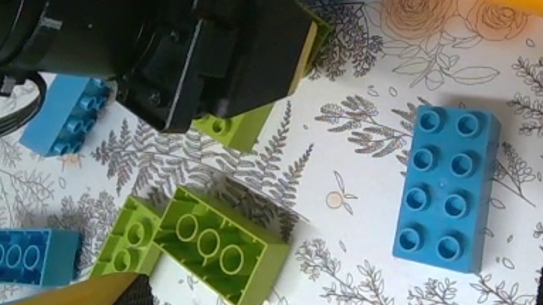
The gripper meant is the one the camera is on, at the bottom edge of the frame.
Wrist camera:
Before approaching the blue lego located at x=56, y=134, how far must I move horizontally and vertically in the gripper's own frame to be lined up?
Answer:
167 millimeters to the left / 93 millimeters down
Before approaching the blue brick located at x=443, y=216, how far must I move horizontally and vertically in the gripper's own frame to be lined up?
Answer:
40 millimeters to the right / 67 millimeters down
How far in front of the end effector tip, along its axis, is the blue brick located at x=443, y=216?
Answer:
105 millimeters
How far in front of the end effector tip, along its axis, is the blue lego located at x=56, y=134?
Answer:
215 millimeters
